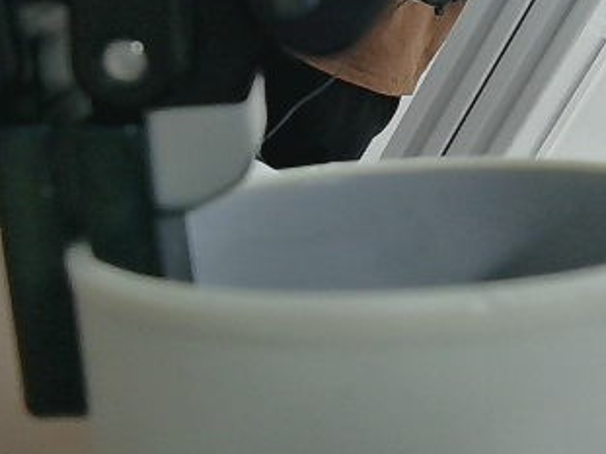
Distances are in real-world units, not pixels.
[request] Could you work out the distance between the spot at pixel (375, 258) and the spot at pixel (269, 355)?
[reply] 8.1 cm
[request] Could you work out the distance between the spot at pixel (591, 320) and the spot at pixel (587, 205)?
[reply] 6.5 cm
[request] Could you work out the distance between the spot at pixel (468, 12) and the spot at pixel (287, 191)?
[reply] 35.1 cm
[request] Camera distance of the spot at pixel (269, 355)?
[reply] I'd say 8.4 cm.
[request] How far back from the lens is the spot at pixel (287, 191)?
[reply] 15.8 cm from the camera.
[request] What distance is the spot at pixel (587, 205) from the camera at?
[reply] 14.6 cm.
